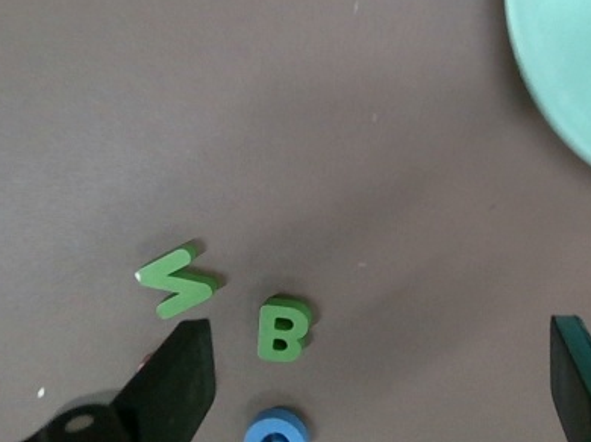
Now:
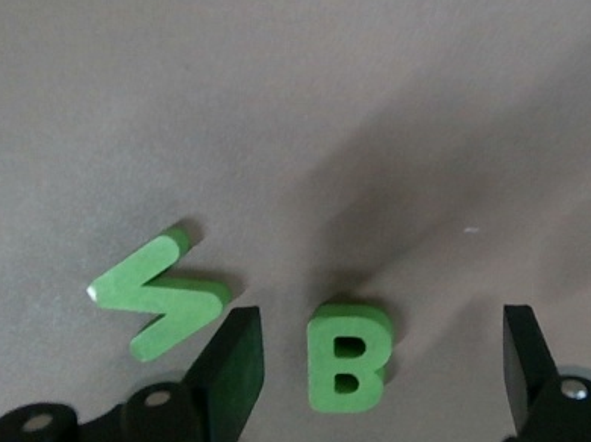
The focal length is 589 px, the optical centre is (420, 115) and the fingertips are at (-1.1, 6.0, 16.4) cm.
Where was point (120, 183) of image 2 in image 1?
[160, 214]
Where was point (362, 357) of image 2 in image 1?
[291, 331]
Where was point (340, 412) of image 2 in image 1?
[275, 361]
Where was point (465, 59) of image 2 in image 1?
[368, 167]
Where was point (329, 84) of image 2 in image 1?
[287, 173]
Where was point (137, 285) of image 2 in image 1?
[164, 275]
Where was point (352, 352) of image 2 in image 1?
[285, 327]
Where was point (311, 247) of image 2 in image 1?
[267, 263]
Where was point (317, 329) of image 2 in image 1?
[265, 311]
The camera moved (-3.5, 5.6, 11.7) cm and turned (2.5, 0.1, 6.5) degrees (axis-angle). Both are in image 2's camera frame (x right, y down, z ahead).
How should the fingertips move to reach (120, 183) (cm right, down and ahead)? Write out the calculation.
Same point in image 1: (160, 214)
Lens distortion: small
With the camera's turn undone = (160, 214) rotated by (-2.5, -0.1, -6.5) degrees = (171, 270)
Shift in y = 270 - 183 = 87 px
Pixels from centre = 270 - 115 = 155 px
Depth = (focal length * move down - pixels from centre * move ahead) / shift = (589 * 5.6 - 155 * 11.7) / 87 = (3298.4 - 1813.5) / 87 = 1484.9 / 87 = 17.1 cm
Right of the camera = (x - centre x) * depth / focal length = (120 - 420) * 17.1 / 589 = -8.7 cm
Down from the camera = (y - centre y) * depth / focal length = (183 - 115) * 17.1 / 589 = 2.0 cm
From the fingertips = (right, down, depth) - fingertips = (-8.7, 2.0, 17.1) - (-1.1, 6.0, 16.4) = (-7.6, -4.0, 0.7) cm
Between the fingers? no
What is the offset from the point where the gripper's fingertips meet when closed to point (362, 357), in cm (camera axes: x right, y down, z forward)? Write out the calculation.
Same point in image 1: (291, 331)
Lens distortion: small
With the camera's turn undone = (291, 331) rotated by (-2.5, -0.1, -6.5) degrees = (315, 374)
Shift in x = 315 - 362 = -47 px
Pixels from centre = 315 - 420 = -105 px
Depth = (focal length * move right - pixels from centre * move ahead) / shift = (589 * (-3.5) - (-105) * 11.7) / (-47) = (-2061.5 - (-1228.5)) / (-47) = -833 / (-47) = 17.7 cm
Right of the camera = (x - centre x) * depth / focal length = (362 - 420) * 17.7 / 589 = -1.7 cm
Down from the camera = (y - centre y) * depth / focal length = (357 - 115) * 17.7 / 589 = 7.3 cm
From the fingertips = (right, down, depth) - fingertips = (-1.7, 7.3, 17.7) - (-1.1, 6.0, 16.4) = (-0.6, 1.3, 1.3) cm
Between the fingers? maybe
